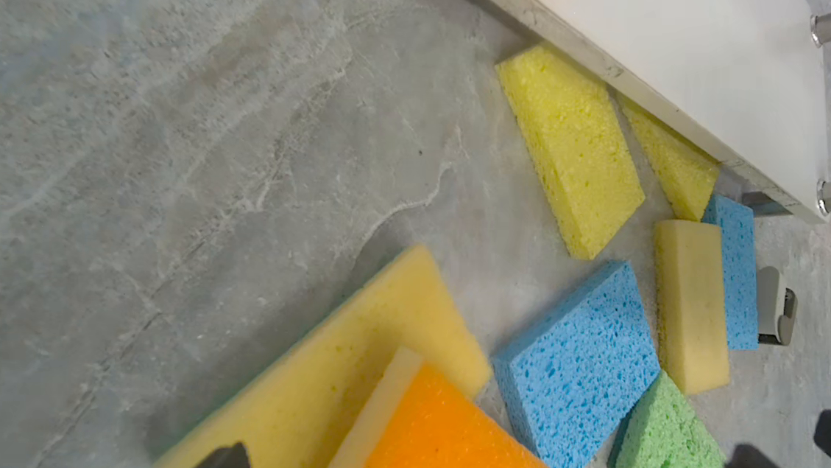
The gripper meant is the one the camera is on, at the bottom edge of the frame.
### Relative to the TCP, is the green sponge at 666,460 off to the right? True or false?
True

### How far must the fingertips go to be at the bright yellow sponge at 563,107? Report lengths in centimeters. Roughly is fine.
Distance is 22 cm.

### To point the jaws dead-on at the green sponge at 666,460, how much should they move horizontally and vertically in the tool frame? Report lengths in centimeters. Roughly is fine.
You'd move 12 cm to the right and 20 cm down.

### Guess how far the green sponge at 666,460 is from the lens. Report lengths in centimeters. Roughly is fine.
32 cm, roughly.

